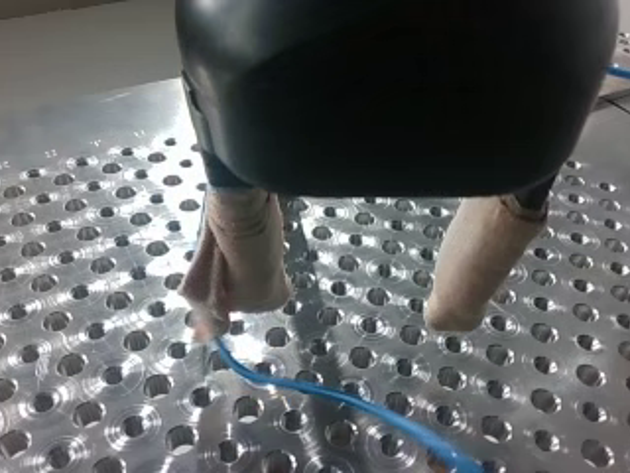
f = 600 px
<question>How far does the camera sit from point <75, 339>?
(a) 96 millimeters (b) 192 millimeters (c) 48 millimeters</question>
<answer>(b) 192 millimeters</answer>
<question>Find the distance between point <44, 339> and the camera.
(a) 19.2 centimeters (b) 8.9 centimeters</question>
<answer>(a) 19.2 centimeters</answer>
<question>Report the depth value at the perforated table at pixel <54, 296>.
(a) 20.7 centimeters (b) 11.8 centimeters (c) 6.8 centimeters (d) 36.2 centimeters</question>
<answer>(a) 20.7 centimeters</answer>
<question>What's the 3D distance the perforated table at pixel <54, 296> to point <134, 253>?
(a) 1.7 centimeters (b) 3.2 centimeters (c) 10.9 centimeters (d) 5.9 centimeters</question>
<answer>(b) 3.2 centimeters</answer>
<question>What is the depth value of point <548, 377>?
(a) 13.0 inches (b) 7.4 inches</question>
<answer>(b) 7.4 inches</answer>
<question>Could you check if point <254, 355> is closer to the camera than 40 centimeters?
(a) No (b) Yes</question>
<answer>(b) Yes</answer>
